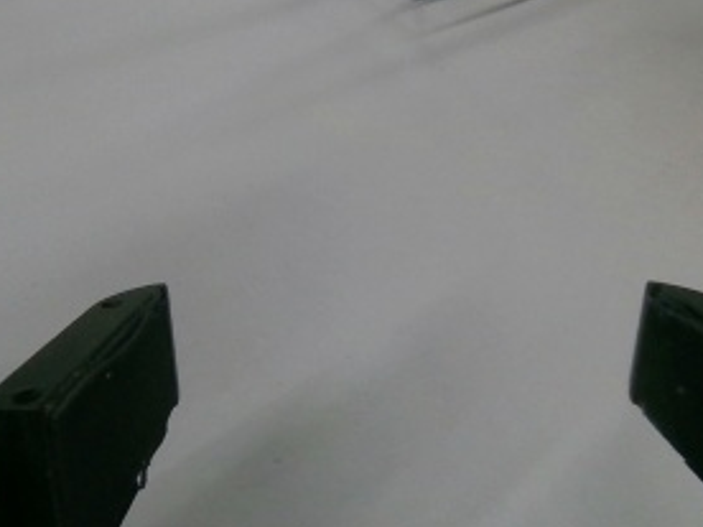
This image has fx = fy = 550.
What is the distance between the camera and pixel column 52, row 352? 0.072 m
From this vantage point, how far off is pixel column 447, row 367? 0.150 m
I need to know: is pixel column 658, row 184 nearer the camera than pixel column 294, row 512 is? nope
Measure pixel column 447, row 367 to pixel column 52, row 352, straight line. 0.104 m
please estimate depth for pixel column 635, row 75 0.250 m
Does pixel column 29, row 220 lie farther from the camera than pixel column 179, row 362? yep
